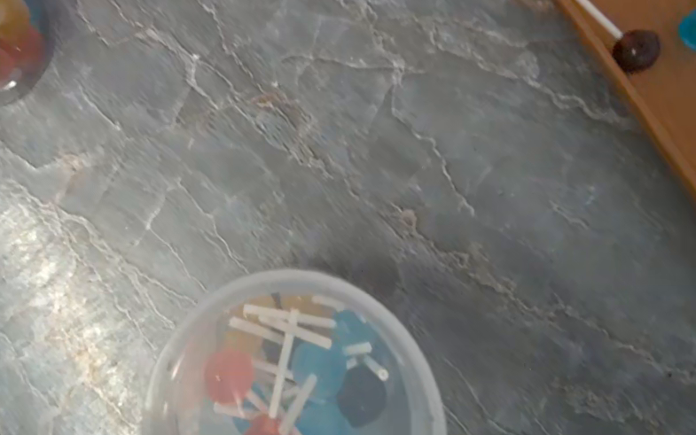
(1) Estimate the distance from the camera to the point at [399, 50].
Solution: About 23.8 cm.
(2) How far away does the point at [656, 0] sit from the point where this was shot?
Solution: The depth is 24.3 cm.
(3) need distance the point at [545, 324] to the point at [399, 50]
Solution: About 10.8 cm, straight-line.
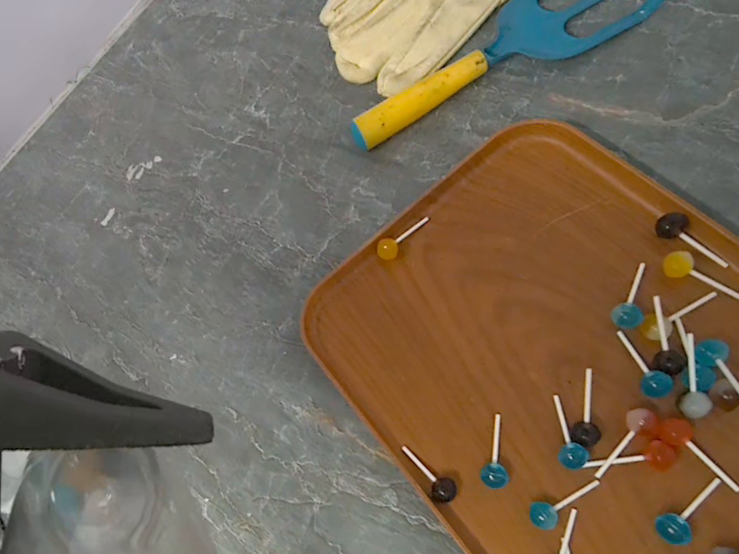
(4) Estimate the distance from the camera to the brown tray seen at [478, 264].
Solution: About 46.4 cm.
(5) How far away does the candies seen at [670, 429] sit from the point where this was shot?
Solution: The depth is 39.4 cm.
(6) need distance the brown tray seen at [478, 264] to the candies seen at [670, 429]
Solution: About 14.0 cm, straight-line.
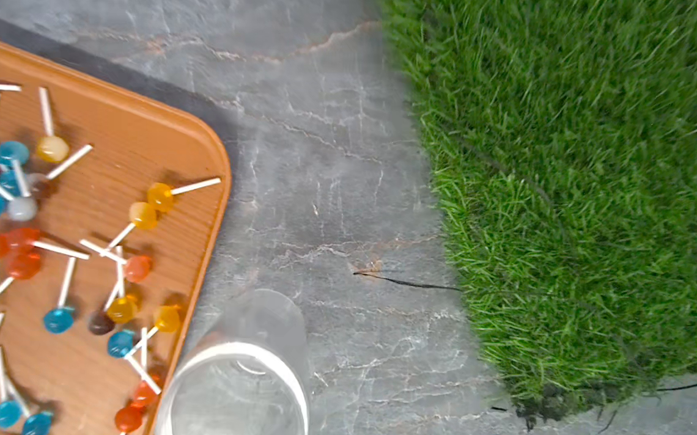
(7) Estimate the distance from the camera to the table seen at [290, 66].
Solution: About 25.1 cm.
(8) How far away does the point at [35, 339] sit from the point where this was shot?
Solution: The depth is 22.8 cm.
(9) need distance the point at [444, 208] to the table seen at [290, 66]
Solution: About 12.1 cm, straight-line.
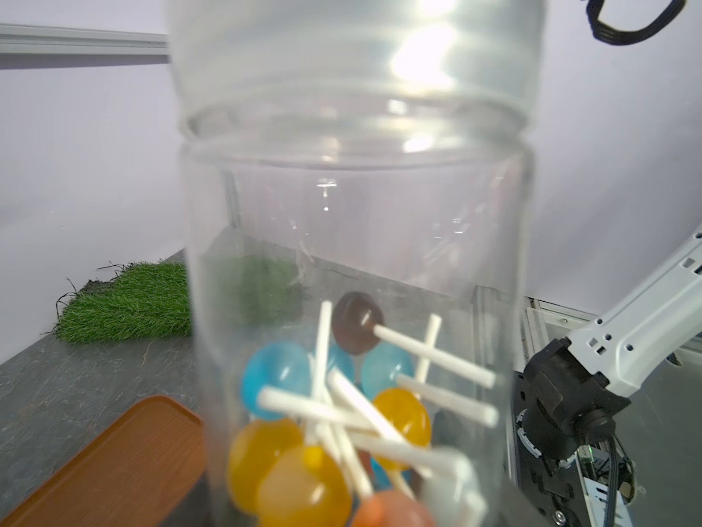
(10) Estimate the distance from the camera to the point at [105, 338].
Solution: About 46.6 cm.
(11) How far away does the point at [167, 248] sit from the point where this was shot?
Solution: The depth is 69.1 cm.
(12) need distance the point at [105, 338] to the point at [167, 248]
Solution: About 27.2 cm, straight-line.
